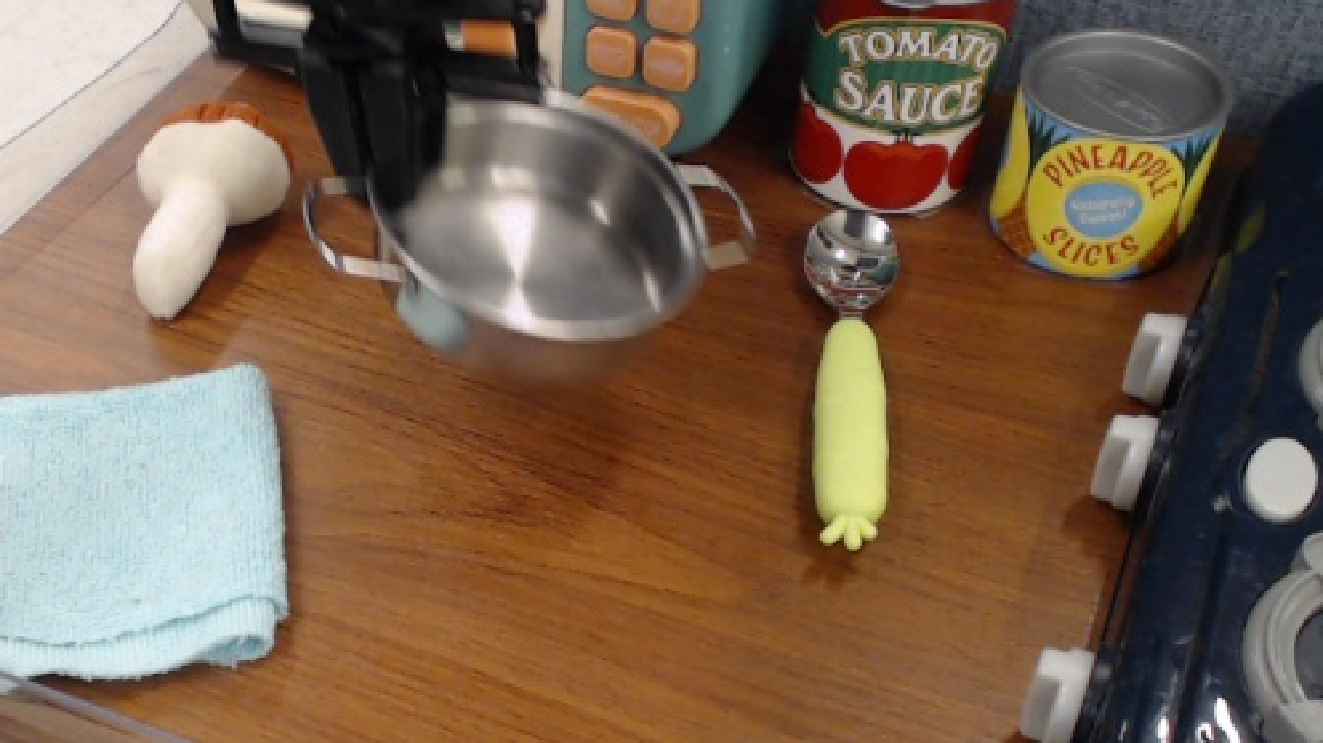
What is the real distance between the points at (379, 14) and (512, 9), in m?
0.036
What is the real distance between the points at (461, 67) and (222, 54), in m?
0.076
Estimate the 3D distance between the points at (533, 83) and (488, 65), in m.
0.014
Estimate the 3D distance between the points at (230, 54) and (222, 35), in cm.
0.6
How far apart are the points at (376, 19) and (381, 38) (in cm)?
2.3
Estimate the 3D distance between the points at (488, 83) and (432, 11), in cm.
2.6
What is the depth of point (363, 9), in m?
0.426
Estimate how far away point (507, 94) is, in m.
0.438
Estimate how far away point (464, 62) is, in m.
0.438
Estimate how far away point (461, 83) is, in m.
0.441
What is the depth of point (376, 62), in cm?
44.6
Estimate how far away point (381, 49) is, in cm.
44.6
